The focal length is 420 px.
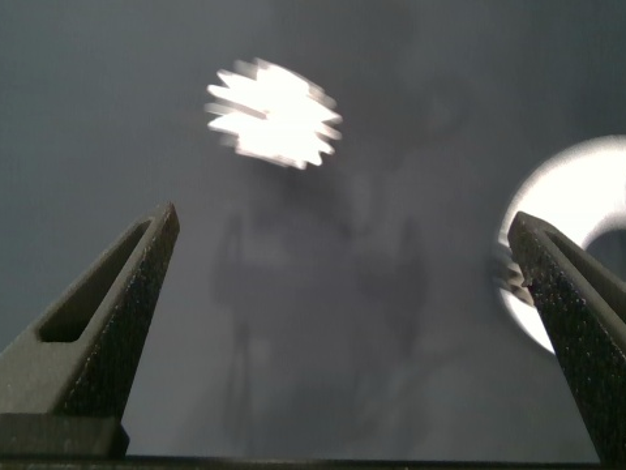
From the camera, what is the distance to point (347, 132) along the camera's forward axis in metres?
0.26

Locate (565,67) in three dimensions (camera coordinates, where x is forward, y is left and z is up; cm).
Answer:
(26.0, -15.5, 10.3)

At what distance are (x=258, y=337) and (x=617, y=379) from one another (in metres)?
0.22

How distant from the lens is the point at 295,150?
0.23 metres

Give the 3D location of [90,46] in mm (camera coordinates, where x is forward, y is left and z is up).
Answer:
(253, 135, 114)

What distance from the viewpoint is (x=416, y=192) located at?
26.6 cm

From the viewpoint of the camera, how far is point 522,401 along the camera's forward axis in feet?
0.93

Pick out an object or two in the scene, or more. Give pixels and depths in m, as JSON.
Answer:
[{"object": "gear", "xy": [274, 114], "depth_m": 0.235}]

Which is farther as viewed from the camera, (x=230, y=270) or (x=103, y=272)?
(x=230, y=270)

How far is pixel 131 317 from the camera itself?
0.09m

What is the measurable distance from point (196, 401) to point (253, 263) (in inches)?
4.01

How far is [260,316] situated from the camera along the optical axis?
275mm

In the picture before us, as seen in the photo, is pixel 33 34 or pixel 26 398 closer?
pixel 26 398

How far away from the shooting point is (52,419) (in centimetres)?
5.9

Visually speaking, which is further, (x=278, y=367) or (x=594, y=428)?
(x=278, y=367)

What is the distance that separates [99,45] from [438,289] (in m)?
0.26

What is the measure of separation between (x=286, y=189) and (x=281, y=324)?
8.7 centimetres

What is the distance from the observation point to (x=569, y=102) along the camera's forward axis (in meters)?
0.26
